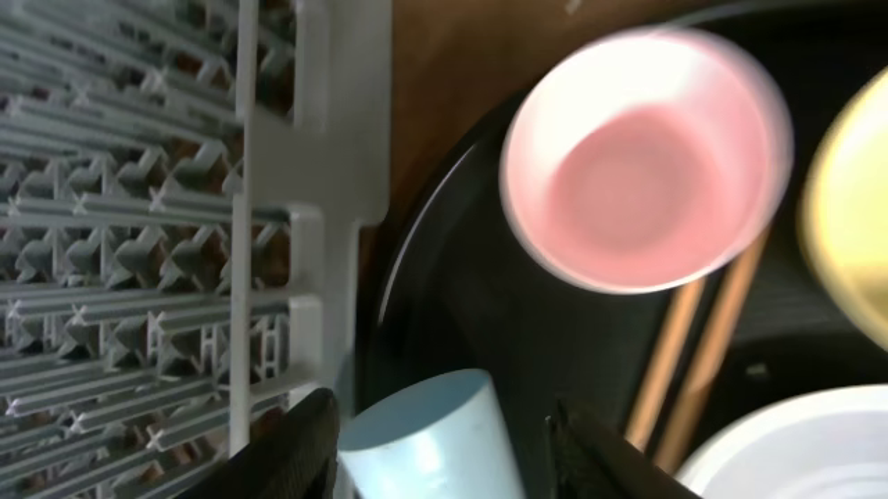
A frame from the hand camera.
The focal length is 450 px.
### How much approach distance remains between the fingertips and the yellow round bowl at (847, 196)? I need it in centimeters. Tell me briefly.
Approx. 9.7 cm.

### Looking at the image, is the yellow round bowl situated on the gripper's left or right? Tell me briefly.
Right!

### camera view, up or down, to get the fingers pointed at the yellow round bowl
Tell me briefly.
Go up to aim at the yellow round bowl.

